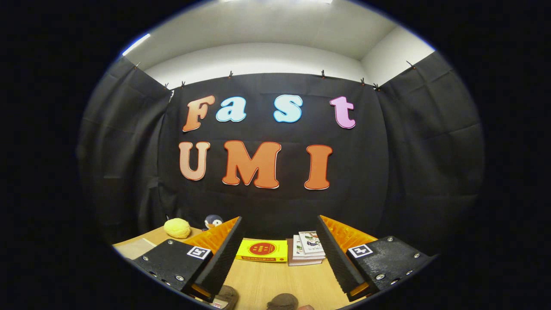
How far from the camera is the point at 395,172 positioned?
2.478ft

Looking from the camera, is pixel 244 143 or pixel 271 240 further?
pixel 244 143

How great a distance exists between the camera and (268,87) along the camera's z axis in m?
0.919

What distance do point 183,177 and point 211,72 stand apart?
131.4cm

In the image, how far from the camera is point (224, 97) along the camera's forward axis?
3.105 ft

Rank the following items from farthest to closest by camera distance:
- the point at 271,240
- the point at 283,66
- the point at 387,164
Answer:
the point at 283,66 > the point at 387,164 > the point at 271,240

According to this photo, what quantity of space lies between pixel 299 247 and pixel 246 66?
1.759m

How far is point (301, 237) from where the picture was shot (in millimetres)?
628

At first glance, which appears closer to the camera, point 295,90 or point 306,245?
point 306,245

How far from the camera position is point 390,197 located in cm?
76.0

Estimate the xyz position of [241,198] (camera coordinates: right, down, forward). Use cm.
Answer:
(-24.7, 27.9, 85.6)

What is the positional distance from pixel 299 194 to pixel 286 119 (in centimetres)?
54.9

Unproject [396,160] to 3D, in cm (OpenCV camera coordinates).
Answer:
(82.3, 0.0, 75.5)

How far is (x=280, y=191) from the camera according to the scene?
0.838 meters

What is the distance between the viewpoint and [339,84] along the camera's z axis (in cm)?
88.1

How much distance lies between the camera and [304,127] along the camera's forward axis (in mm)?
861

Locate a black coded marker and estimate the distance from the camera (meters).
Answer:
(199, 252), 0.059 meters

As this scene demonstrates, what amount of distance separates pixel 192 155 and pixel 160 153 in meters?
0.416
